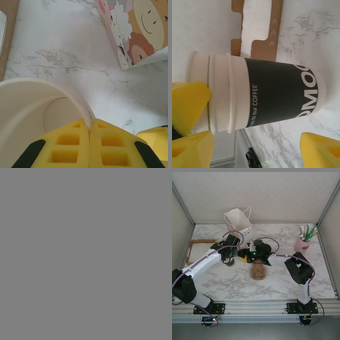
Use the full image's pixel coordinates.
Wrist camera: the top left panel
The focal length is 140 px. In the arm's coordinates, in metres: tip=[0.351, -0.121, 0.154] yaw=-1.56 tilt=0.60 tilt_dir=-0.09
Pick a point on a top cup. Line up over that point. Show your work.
Top cup: pixel (19, 112)
Where the gripper would land: (85, 106)
Gap right in the picture: about -0.065 m
Gap up in the picture: about 0.004 m
Picture right, in the arm's axes = (cos(yaw), sin(yaw)) = (cos(-1.56), sin(-1.56)) = (0.011, -1.000)
Picture up, in the arm's axes = (-sin(yaw), cos(yaw)) = (1.000, 0.011)
Move = gap right * picture right + gap up * picture up = -0.065 * (0.011, -1.000) + 0.004 * (1.000, 0.011) = (0.003, 0.065) m
New position = tip + move = (0.351, -0.121) + (0.003, 0.065) = (0.354, -0.056) m
Length of the move = sqrt(0.003^2 + 0.065^2) = 0.065 m
Lined up before the move (within 0.02 m)? 0.065 >= 0.02, so no
